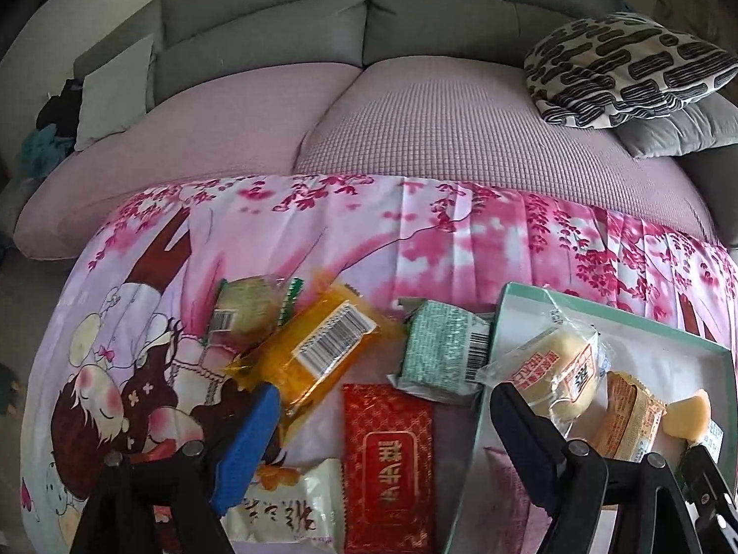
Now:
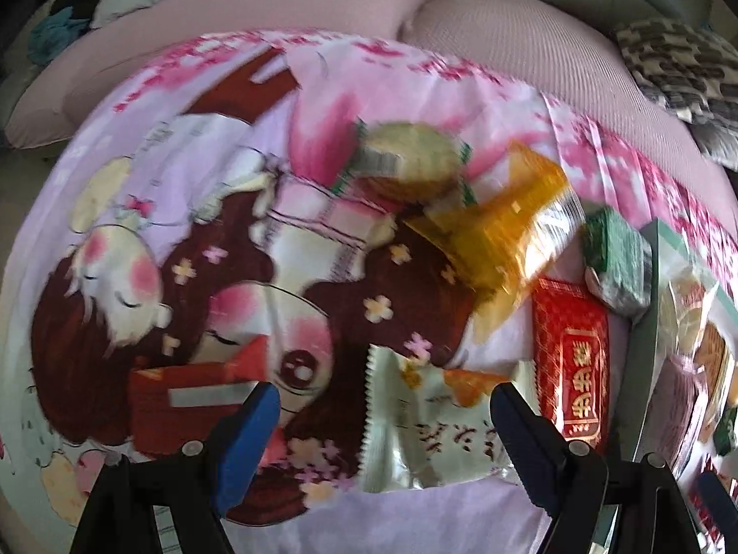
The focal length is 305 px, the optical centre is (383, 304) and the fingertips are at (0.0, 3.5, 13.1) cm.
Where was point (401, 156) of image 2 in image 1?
[235, 311]
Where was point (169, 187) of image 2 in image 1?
[121, 342]
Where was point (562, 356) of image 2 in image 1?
[365, 455]
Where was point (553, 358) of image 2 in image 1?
[355, 457]
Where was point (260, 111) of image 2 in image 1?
[167, 280]
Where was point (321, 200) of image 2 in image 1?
[199, 349]
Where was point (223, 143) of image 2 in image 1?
[147, 307]
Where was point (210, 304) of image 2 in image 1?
[148, 419]
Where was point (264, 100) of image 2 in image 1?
[170, 268]
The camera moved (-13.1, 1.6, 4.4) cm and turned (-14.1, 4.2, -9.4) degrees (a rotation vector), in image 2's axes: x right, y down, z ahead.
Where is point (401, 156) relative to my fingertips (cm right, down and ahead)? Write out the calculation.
In image 1: (235, 311)
Lens distortion: too large to triangulate
Estimated depth ≈ 14.9 cm
Right of the camera ≈ 1.0 cm
Down from the camera ≈ -7.9 cm
Offset = (right, down, depth) - fingertips = (1.0, -7.9, 14.9) - (0.0, 3.5, 13.1) = (1.0, -11.4, 1.8) cm
Between the fingers? no
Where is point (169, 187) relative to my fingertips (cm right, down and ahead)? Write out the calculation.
In image 1: (121, 342)
Lens distortion: too large to triangulate
Estimated depth ≈ 14.4 cm
Right of the camera ≈ -13.2 cm
Down from the camera ≈ -7.2 cm
Offset = (right, down, depth) - fingertips = (-13.2, -7.2, 14.4) - (0.0, 3.5, 13.1) = (-13.2, -10.7, 1.3) cm
Between the fingers? no
